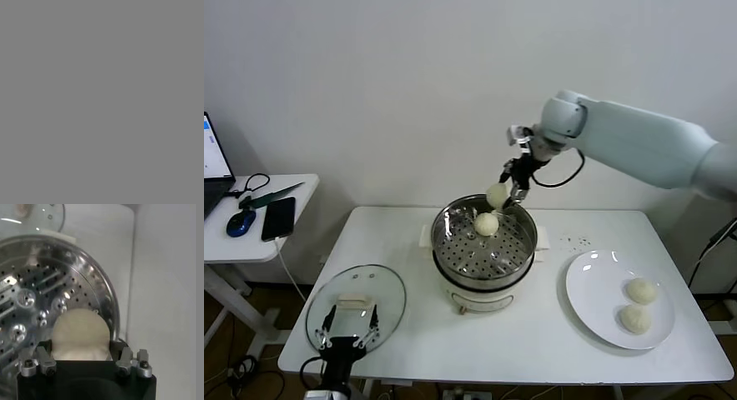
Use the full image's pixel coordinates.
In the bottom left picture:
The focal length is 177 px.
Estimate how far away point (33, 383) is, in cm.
13.5
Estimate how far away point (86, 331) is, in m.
0.233
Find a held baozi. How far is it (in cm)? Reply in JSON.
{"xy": [79, 332], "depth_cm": 23.2}
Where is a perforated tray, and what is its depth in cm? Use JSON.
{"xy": [6, 310], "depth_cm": 35.8}
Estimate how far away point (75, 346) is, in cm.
22.7
